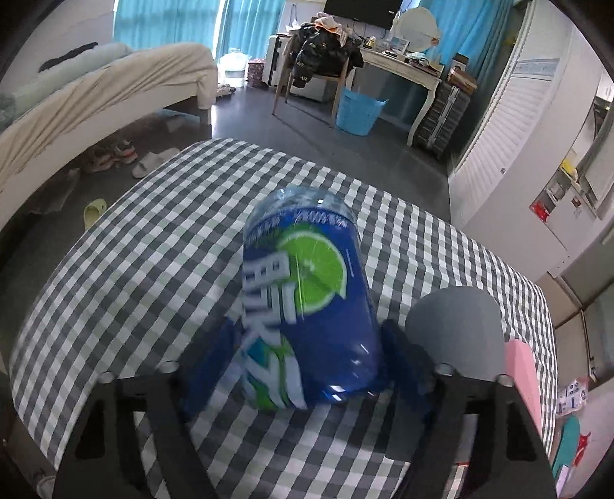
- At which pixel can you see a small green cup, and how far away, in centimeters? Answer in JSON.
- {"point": null, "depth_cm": null}
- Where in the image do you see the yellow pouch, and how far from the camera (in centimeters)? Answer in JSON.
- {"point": null, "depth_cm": null}
- Give me the range from the camera to the spot at pixel 142,150. Measure in centimeters. Answer in JSON.
- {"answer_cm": 103.3}
- Quick one: the spot at pixel 181,253 or the spot at pixel 215,208, which is farther out from the camera? Answer in JSON.
- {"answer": "spot at pixel 215,208"}
- Point to the checked tablecloth, then give the depth in centimeters. Answer in JSON.
- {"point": [154, 249], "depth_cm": 15.4}
